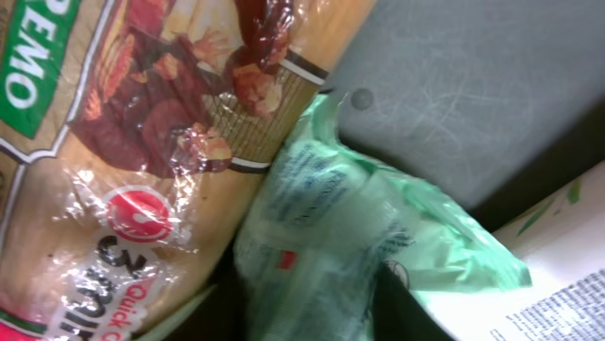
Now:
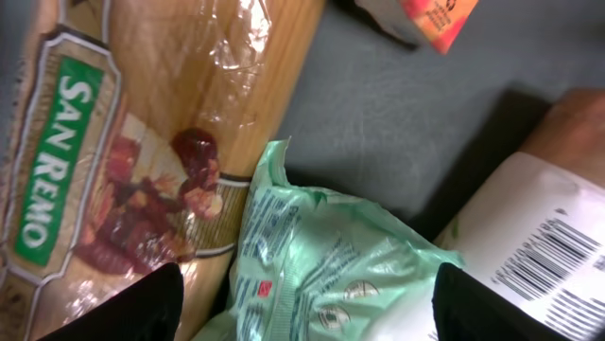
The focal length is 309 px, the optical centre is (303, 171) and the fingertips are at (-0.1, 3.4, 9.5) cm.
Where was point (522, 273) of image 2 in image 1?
out of view
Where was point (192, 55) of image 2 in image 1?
out of view
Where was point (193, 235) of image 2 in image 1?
[233, 133]
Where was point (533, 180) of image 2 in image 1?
out of view
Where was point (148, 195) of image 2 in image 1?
[182, 63]
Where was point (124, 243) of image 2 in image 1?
[140, 127]
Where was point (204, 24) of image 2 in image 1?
out of view
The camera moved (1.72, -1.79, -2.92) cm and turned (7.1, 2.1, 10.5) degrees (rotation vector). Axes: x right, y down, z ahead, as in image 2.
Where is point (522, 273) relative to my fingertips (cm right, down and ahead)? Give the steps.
In image 1: out of view, so can't triangulate
Depth by eye ≈ 9.7 cm
Right of the camera = (x − centre x) × depth ÷ focal length = (522 − 303) × 9.7 ÷ 309 = 6.9 cm
Down from the camera = (y − centre y) × depth ÷ focal length = (273 − 171) × 9.7 ÷ 309 = 3.2 cm
From the fingertips = (right, down, depth) − fingertips = (6.9, 3.2, 9.7) − (-0.1, 3.4, 9.5) = (7.0, -0.2, 0.2) cm
Is that point where the fingertips would close? no
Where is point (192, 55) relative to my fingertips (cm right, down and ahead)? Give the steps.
In image 1: out of view, so can't triangulate
Depth by eye ≈ 9.0 cm
Right of the camera = (x − centre x) × depth ÷ focal length = (192 − 303) × 9.0 ÷ 309 = -3.2 cm
Down from the camera = (y − centre y) × depth ÷ focal length = (55 − 171) × 9.0 ÷ 309 = -3.4 cm
From the fingertips = (right, down, depth) − fingertips = (-3.2, -3.4, 9.0) − (-0.1, 3.4, 9.5) = (-3.1, -6.8, -0.5) cm
Is that point where the fingertips would close? no
